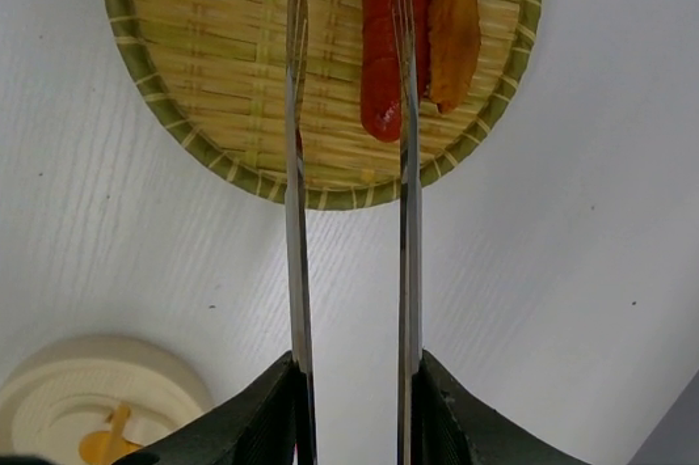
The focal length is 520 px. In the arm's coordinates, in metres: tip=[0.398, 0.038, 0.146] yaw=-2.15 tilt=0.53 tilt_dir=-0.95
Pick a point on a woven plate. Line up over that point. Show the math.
Woven plate: pixel (198, 32)
Where the gripper would land: (307, 237)
Gap right in the picture ~ -0.043 m
Gap up in the picture ~ 0.093 m
Picture right, in the arm's axes = (cos(yaw), sin(yaw)) = (cos(-2.15), sin(-2.15)) = (-0.547, -0.837)
Picture up, in the arm's axes = (-sin(yaw), cos(yaw)) = (0.837, -0.547)
Move = gap right * picture right + gap up * picture up = -0.043 * (-0.547, -0.837) + 0.093 * (0.837, -0.547) = (0.101, -0.015) m
Target = tip + move = (0.398, 0.038) + (0.101, -0.015) = (0.499, 0.023) m
Length of the move = sqrt(0.101**2 + (-0.015)**2) = 0.102 m
Lined up before moving (within 0.02 m)? 0.102 >= 0.02, so no
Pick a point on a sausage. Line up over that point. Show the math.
Sausage: pixel (378, 84)
Where the gripper would land: (307, 237)
Gap right in the picture ~ 0.028 m
Gap up in the picture ~ 0.074 m
Picture right, in the arm's axes = (cos(yaw), sin(yaw)) = (cos(-2.15), sin(-2.15)) = (-0.547, -0.837)
Picture up, in the arm's axes = (-sin(yaw), cos(yaw)) = (0.837, -0.547)
Move = gap right * picture right + gap up * picture up = 0.028 * (-0.547, -0.837) + 0.074 * (0.837, -0.547) = (0.047, -0.064) m
Target = tip + move = (0.398, 0.038) + (0.047, -0.064) = (0.445, -0.026) m
Length of the move = sqrt(0.047**2 + (-0.064)**2) = 0.079 m
Lined up before moving (within 0.02 m)? 0.079 >= 0.02, so no
